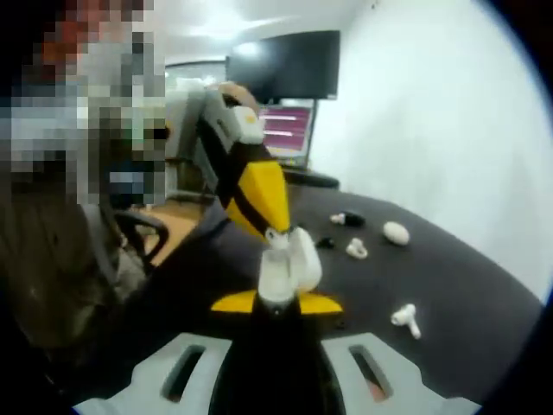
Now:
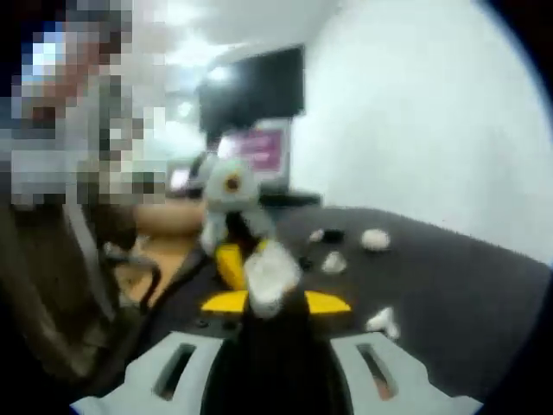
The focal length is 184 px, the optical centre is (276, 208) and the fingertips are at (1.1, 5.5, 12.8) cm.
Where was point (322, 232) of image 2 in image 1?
[343, 216]
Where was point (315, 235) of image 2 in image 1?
[336, 218]
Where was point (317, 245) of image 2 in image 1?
[338, 228]
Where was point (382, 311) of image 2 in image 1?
[405, 306]
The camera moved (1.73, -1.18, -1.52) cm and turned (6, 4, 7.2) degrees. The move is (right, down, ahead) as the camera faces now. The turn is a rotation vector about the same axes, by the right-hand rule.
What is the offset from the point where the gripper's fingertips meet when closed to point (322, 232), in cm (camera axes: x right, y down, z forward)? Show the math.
Same point in image 1: (343, 216)
Lens distortion: too large to triangulate
Depth ≈ 35.8 cm
Right of the camera ≈ 9.3 cm
Down from the camera ≈ 4.8 cm
Offset = (right, down, depth) − fingertips = (9.3, 4.8, 35.8) − (1.1, 5.5, 12.8) = (8.2, -0.7, 23.0) cm
Between the fingers? no
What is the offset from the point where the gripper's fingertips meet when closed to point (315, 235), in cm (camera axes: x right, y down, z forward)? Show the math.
Same point in image 1: (336, 218)
Lens distortion: too large to triangulate
Depth ≈ 35.7 cm
Right of the camera ≈ 7.8 cm
Down from the camera ≈ 5.4 cm
Offset = (right, down, depth) − fingertips = (7.8, 5.4, 35.7) − (1.1, 5.5, 12.8) = (6.7, -0.1, 22.9) cm
Between the fingers? no
